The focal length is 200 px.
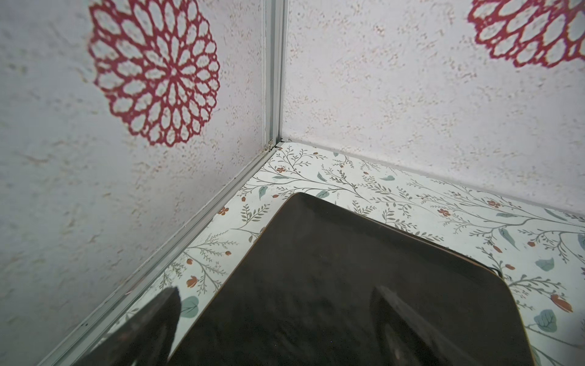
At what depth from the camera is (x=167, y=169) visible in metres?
0.282

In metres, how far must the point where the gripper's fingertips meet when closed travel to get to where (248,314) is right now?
0.071

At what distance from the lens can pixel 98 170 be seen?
20.8cm

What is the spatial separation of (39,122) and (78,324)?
209 mm

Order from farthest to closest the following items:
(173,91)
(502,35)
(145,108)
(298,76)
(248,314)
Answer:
(298,76)
(502,35)
(173,91)
(145,108)
(248,314)

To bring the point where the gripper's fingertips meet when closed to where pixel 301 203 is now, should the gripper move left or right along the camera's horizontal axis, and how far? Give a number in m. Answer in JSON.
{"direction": "right", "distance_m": 0.030}

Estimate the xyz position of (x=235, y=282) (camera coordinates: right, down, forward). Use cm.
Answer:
(-3.3, 7.6, 16.7)

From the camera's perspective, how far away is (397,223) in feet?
0.949

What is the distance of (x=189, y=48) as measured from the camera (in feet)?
0.855

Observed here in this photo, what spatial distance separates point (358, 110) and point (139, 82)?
0.372 metres

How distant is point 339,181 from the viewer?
14.03 inches

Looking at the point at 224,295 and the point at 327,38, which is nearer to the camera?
the point at 224,295

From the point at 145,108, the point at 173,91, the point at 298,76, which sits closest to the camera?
the point at 145,108

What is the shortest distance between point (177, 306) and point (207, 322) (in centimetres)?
6.6

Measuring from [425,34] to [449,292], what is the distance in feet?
1.136

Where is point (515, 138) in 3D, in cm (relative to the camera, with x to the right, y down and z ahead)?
(38.8, -6.5, 33.1)

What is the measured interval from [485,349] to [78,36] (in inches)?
14.68

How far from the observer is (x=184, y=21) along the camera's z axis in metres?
0.244

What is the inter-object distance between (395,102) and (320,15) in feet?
0.660

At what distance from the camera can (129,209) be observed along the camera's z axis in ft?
0.814

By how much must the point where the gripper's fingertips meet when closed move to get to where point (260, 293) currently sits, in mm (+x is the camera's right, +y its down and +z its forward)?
(-11, 31, 67)

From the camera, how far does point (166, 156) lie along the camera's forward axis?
275mm

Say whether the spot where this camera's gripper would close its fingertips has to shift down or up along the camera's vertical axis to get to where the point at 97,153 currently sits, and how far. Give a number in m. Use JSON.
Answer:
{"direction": "up", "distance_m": 0.077}

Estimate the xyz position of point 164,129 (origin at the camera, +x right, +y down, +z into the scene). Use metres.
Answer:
(-0.141, -0.062, 0.262)

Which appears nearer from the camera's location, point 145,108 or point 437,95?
point 145,108

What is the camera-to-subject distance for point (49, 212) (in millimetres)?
182
